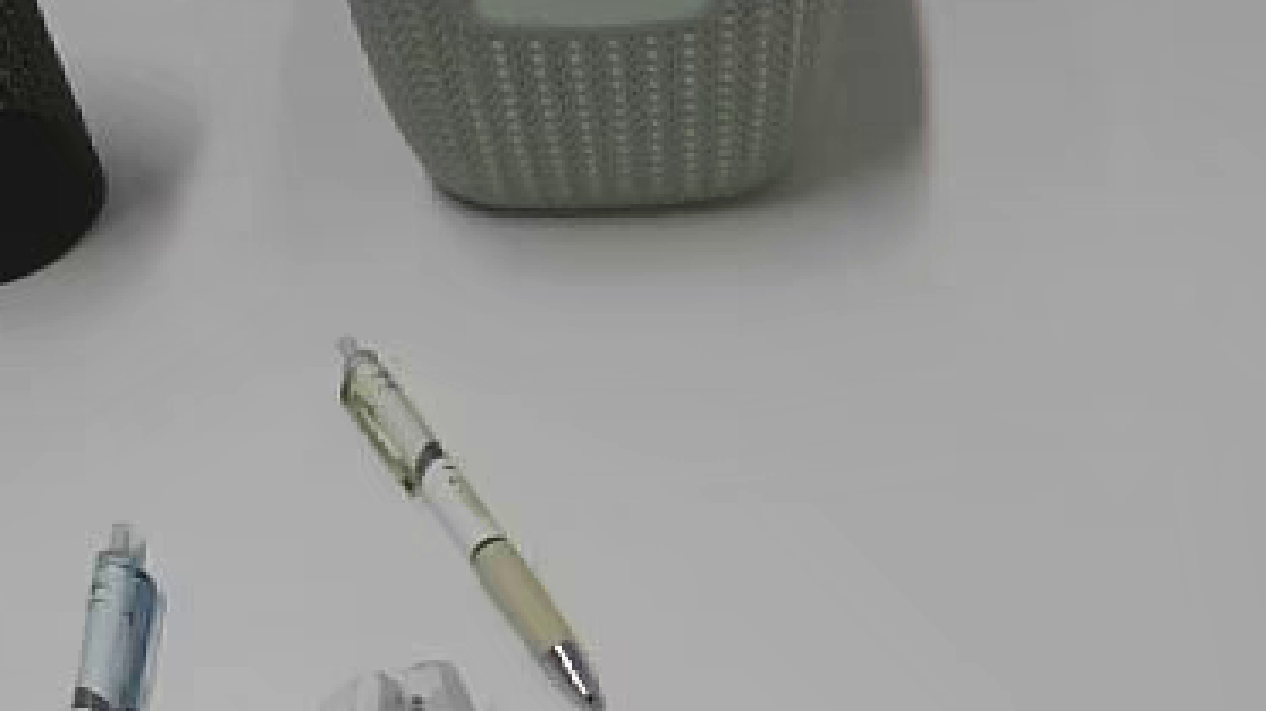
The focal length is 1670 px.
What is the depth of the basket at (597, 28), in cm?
46.6
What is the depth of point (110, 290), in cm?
49.8
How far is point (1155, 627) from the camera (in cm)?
41.6
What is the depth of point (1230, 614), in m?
0.417
